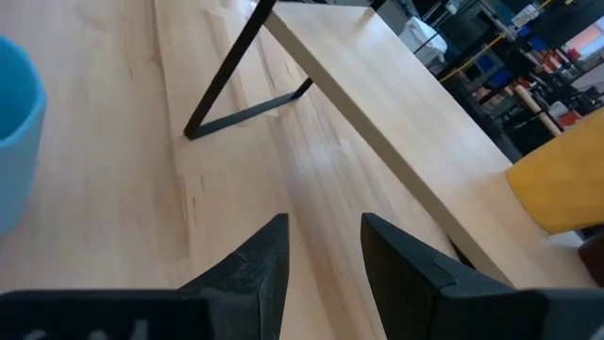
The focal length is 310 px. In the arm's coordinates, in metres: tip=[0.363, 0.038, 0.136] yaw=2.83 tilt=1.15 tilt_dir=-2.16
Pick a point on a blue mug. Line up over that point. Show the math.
Blue mug: at (22, 88)
Spot straight below the gripper: (195, 323)
Offset right in the image ≈ -0.128 m
Offset up in the image ≈ 0.067 m
Image right, in the arm's axes = (cos(yaw), sin(yaw)) = (cos(2.83), sin(2.83)) = (-0.952, 0.307)
Image up, in the arm's axes = (-sin(yaw), cos(yaw)) = (-0.307, -0.952)
Move = offset right * image right + offset up * image up = -0.128 * (-0.952, 0.307) + 0.067 * (-0.307, -0.952) = (0.101, -0.103) m
Target = tip + move = (0.363, 0.038) + (0.101, -0.103) = (0.464, -0.065) m
Distance to move = sqrt(0.101^2 + (-0.103)^2) = 0.144 m
Lined up before moving (within 0.02 m)? 0.144 >= 0.02, so no
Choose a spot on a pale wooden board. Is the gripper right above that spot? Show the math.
Pale wooden board: at (441, 155)
Spot straight below the gripper: (195, 323)
Offset right in the image ≈ 0.118 m
Offset up in the image ≈ 0.102 m
Image right, in the arm's axes = (cos(yaw), sin(yaw)) = (cos(2.83), sin(2.83)) = (-0.952, 0.307)
Image up, in the arm's axes = (-sin(yaw), cos(yaw)) = (-0.307, -0.952)
Move = offset right * image right + offset up * image up = 0.118 * (-0.952, 0.307) + 0.102 * (-0.307, -0.952) = (-0.144, -0.061) m
Target = tip + move = (0.363, 0.038) + (-0.144, -0.061) = (0.219, -0.023) m
Distance to move = sqrt((-0.144)^2 + (-0.061)^2) = 0.156 m
Lined up (within 0.02 m)? 0.156 >= 0.02, so no
